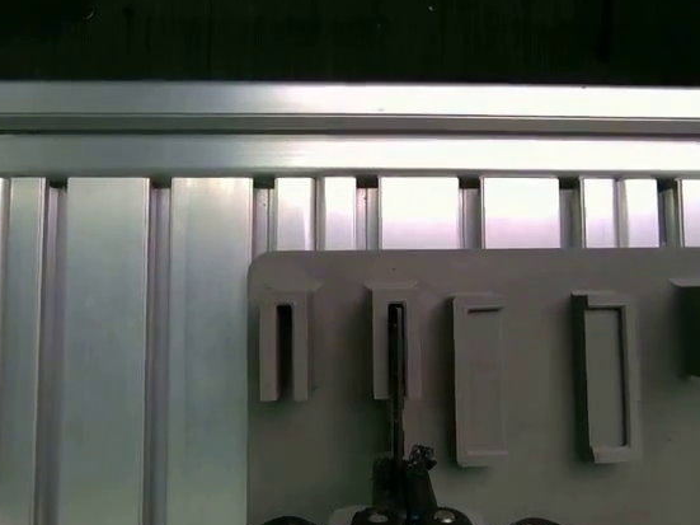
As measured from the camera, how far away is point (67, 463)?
7.33 inches

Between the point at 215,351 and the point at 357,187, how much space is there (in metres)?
0.082

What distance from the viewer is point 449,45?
1.016 meters

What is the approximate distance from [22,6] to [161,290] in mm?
1142

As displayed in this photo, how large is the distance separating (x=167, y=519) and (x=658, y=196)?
226mm

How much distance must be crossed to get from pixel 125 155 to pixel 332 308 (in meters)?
0.098

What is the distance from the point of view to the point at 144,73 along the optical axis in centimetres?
101.2

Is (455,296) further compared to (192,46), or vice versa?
(192,46)

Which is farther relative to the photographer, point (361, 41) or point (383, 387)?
point (361, 41)

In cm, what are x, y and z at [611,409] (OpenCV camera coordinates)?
(9.2, 5.2, 17.2)

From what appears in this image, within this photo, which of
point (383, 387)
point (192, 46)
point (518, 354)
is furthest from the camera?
point (192, 46)

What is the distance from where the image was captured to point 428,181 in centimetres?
19.3

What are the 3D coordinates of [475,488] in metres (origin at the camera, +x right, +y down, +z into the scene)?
(0.046, 0.082, 0.180)

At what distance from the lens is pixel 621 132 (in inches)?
7.70

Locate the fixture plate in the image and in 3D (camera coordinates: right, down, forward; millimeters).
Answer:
[322,455], at (-10, 70, 181)

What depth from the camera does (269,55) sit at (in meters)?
1.010

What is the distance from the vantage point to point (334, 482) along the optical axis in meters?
0.181

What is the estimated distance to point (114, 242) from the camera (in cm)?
19.1
